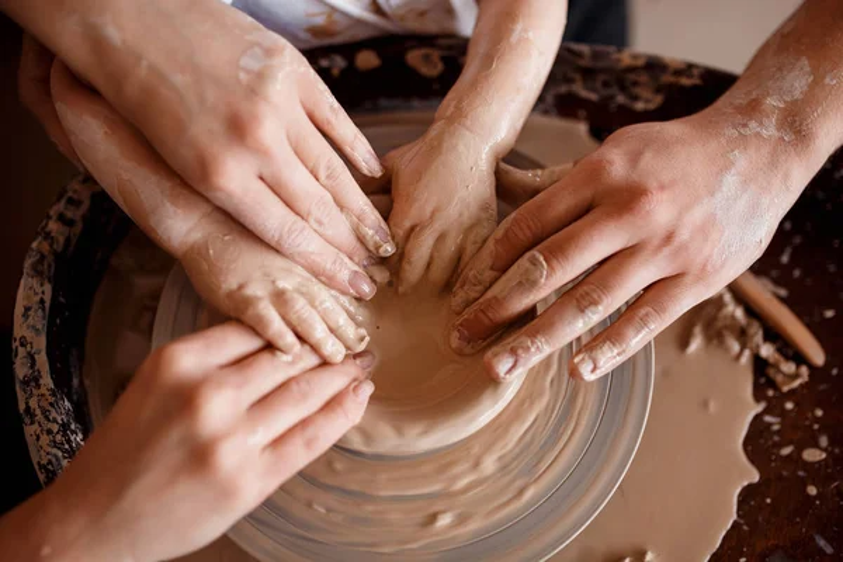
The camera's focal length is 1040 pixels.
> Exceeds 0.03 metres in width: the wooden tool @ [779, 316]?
no
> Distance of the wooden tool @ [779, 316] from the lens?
Approximately 0.604 metres.
